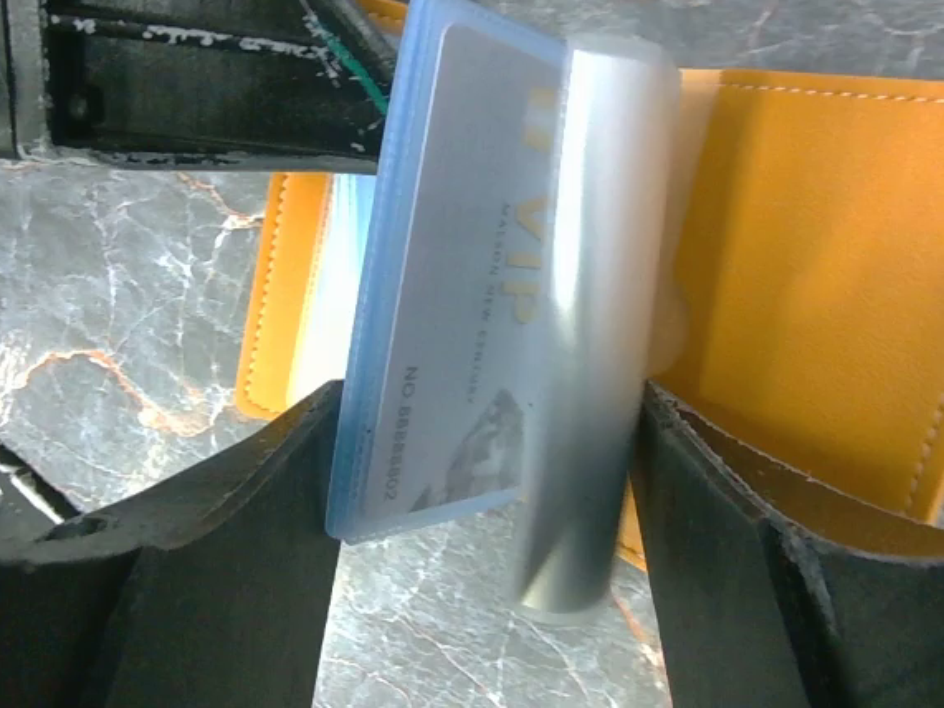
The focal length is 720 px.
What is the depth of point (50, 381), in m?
0.226
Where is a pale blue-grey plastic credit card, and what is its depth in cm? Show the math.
Location: (440, 394)
Opposite edges: (418, 526), (500, 16)
Size in the image = √((500 - 418)² + (526 - 16)²) = 517 px
Actual size ≈ 8.7 cm
Distance from the camera = focal length × actual size / size in the image = 720 × 8.7 / 517 = 12.1 cm
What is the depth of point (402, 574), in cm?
18.8
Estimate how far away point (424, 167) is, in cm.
10.9
